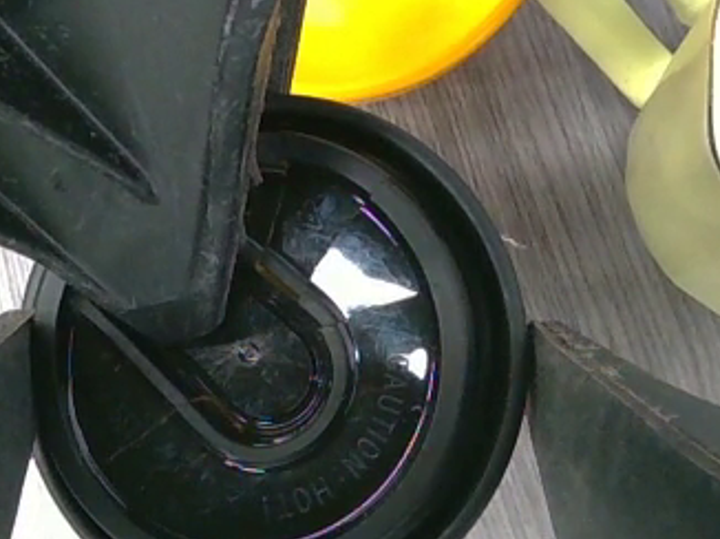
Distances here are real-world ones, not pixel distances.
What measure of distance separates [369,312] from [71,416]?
0.051m

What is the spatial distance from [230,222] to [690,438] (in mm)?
59

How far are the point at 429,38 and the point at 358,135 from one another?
0.078m

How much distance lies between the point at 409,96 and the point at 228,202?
16.0 centimetres

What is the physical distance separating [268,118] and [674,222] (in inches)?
3.55

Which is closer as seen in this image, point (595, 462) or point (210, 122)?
point (210, 122)

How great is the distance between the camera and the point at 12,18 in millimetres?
88

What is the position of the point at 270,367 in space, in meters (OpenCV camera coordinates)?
(-0.014, 0.016, 0.138)

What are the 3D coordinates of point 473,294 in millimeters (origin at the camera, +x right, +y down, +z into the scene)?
(18, 4, 142)

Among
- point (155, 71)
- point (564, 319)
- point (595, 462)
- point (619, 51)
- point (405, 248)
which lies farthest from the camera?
point (564, 319)

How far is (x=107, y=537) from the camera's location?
5.42 inches

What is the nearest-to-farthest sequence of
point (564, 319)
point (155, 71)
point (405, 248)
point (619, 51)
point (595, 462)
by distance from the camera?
point (155, 71) → point (595, 462) → point (405, 248) → point (619, 51) → point (564, 319)

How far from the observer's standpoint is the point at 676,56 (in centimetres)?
16.6

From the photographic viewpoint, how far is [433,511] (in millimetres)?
140

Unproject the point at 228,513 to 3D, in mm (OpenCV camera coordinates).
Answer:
(-21, 38, 136)

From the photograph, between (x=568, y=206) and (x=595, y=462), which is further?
(x=568, y=206)

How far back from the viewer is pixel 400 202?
0.457 feet

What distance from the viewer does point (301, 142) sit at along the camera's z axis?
140mm

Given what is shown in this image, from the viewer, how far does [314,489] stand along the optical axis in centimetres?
13.6

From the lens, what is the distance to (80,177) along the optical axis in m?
0.106

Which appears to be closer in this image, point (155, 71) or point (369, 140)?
point (155, 71)

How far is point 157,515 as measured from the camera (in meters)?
0.136

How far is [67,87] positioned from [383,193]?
0.058 metres
